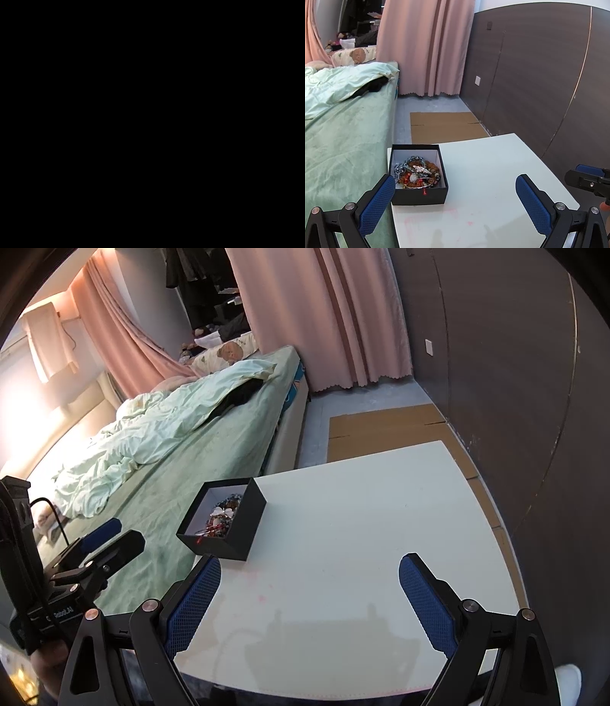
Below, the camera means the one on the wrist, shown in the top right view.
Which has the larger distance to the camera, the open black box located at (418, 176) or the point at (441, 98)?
the point at (441, 98)
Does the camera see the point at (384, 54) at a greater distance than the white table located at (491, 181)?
yep
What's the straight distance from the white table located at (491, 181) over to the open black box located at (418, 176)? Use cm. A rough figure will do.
17 centimeters
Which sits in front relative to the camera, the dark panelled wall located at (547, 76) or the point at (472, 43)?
the dark panelled wall located at (547, 76)
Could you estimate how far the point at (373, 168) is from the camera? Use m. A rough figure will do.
0.29 meters
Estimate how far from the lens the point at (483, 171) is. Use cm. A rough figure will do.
34 centimeters
